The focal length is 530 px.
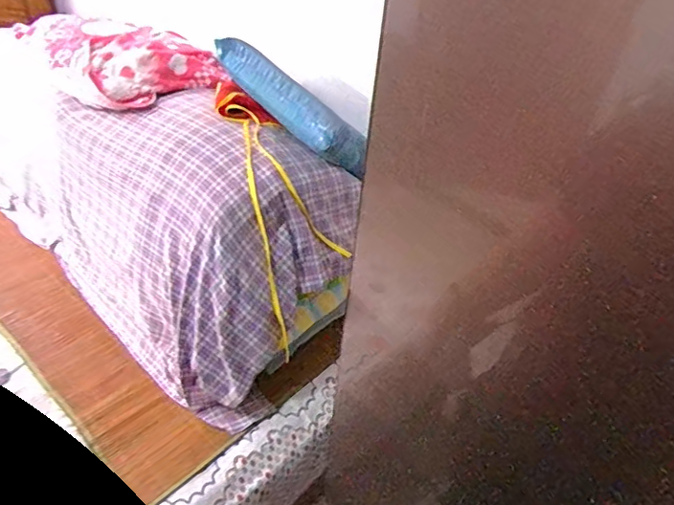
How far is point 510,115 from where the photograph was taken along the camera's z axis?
4.409 ft

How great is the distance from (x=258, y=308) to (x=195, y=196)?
0.25 meters

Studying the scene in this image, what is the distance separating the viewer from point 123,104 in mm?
1178

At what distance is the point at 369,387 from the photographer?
1.24m

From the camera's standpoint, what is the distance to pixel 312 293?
1.14 metres

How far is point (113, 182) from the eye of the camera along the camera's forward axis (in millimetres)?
1154

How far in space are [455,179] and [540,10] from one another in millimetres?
461

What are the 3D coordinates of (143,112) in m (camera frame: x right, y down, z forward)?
(-0.421, -0.305, 1.162)

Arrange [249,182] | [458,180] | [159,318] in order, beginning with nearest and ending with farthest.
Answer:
[249,182]
[159,318]
[458,180]

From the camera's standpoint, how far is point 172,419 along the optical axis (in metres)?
1.14

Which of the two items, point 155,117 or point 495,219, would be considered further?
point 495,219

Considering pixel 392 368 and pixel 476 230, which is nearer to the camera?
pixel 392 368

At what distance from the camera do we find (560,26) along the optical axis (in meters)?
1.18

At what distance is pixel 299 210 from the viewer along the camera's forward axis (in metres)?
1.11

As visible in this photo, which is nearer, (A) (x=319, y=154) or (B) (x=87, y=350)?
(A) (x=319, y=154)

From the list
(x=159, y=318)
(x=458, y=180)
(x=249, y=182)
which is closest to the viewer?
(x=249, y=182)

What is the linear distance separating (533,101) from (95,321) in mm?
1192

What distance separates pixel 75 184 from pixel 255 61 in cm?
49.6

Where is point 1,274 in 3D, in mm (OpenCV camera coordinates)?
(-857, 57, 1367)

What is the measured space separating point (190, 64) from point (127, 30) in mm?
218

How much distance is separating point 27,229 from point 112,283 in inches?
15.23

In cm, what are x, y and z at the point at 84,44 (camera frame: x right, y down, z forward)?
(-61.4, -50.7, 130.1)

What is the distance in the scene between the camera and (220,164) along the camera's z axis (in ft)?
3.50
